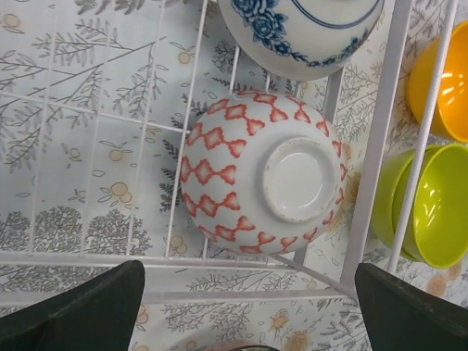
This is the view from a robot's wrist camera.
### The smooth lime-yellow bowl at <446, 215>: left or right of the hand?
right

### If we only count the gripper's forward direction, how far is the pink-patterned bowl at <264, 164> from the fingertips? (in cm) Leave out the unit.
7.1

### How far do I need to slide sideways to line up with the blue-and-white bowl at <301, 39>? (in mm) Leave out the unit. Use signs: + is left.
-30

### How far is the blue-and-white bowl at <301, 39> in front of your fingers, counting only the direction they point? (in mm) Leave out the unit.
143

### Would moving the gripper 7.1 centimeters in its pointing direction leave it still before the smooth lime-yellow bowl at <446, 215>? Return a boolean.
true

